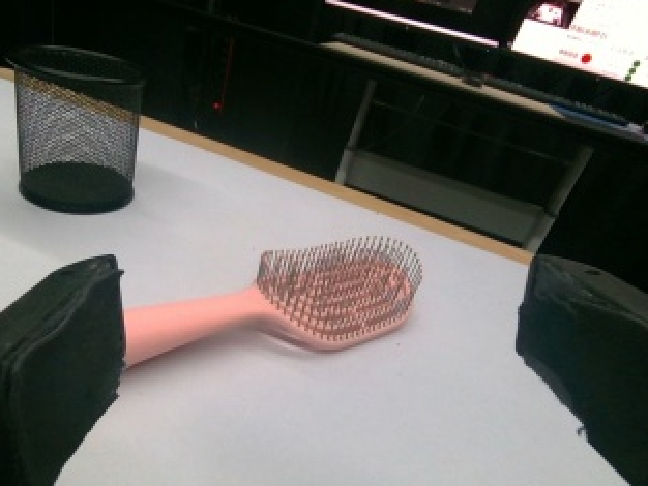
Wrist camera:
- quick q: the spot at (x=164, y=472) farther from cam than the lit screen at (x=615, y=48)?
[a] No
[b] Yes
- a
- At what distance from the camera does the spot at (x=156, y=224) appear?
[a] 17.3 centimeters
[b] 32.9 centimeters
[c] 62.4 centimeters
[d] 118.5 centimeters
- b
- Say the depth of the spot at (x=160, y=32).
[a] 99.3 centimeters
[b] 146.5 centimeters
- b
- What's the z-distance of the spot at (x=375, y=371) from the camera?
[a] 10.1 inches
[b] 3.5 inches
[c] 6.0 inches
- a
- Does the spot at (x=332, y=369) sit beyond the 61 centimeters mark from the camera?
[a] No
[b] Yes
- a
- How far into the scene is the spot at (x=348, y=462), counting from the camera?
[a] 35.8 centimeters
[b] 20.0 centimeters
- b
